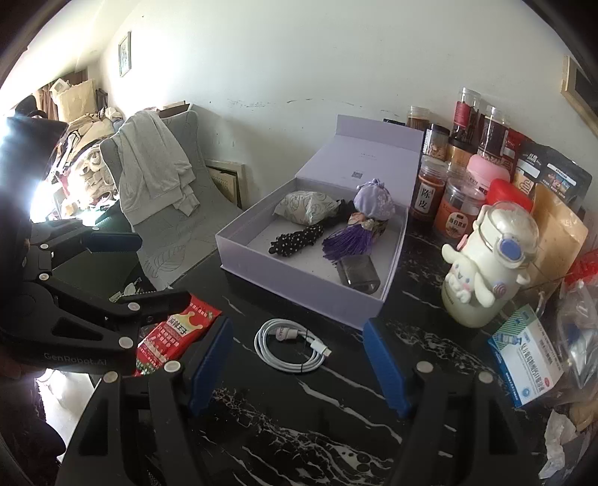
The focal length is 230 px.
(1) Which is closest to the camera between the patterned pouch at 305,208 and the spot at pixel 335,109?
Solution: The patterned pouch at 305,208
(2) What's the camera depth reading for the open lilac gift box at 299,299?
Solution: 27.9 centimeters
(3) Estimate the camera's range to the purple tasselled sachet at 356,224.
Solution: 34.4 centimeters
